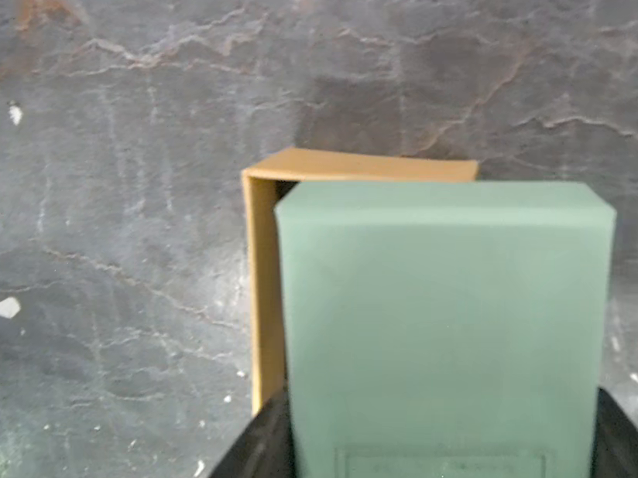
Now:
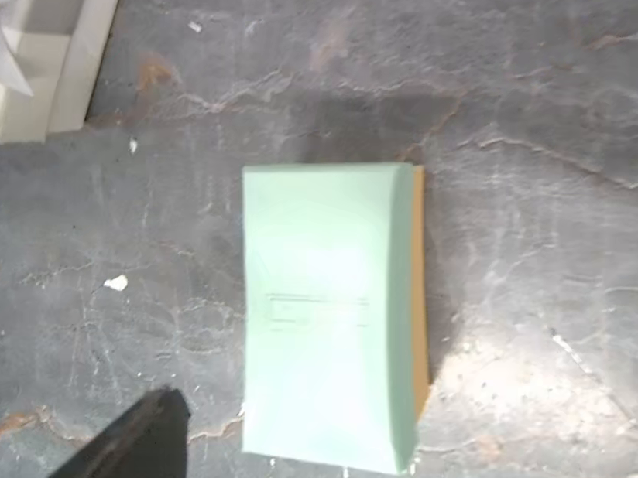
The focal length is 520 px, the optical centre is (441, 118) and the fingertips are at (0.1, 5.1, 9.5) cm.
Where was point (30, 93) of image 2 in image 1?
out of view
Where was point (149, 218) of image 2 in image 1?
[49, 219]
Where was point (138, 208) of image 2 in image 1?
[31, 205]
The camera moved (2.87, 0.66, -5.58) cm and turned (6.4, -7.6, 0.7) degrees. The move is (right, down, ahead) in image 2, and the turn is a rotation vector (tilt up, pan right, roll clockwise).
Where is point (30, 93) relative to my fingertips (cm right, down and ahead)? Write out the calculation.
Same point in image 1: out of view, so can't triangulate
Estimated depth ≈ 17.9 cm
Right of the camera = (x − centre x) × depth / focal length = (30 − 441) × 17.9 / 520 = -14.1 cm
Down from the camera = (y − centre y) × depth / focal length = (93 − 118) × 17.9 / 520 = -0.9 cm
Offset = (right, down, depth) − fingertips = (-14.1, -0.9, 17.9) − (0.1, 5.1, 9.5) = (-14.2, -6.0, 8.4) cm
Would closing now pinch that exact spot? no
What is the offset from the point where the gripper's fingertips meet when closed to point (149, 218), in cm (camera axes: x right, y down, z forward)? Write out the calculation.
Same point in image 1: (49, 219)
Lens distortion: small
Corrected for the turn = (49, 219) rotated by (-6.4, 7.6, -0.7) degrees = (141, 274)
Disparity in y = 274 − 218 = 56 px
Pixels from centre = 274 − 118 = 156 px
Depth = (focal length × move down − pixels from centre × move ahead) / disparity = (520 × 0.66 − 156 × (-5.58)) / 56 = (343.2 − (-870.48)) / 56 = 1213.68 / 56 = 21.7 cm
Right of the camera ≈ -12.2 cm
Down from the camera ≈ 3.9 cm
Offset = (right, down, depth) − fingertips = (-12.2, 3.9, 21.7) − (0.1, 5.1, 9.5) = (-12.3, -1.2, 12.2) cm
Would closing now pinch that exact spot? no
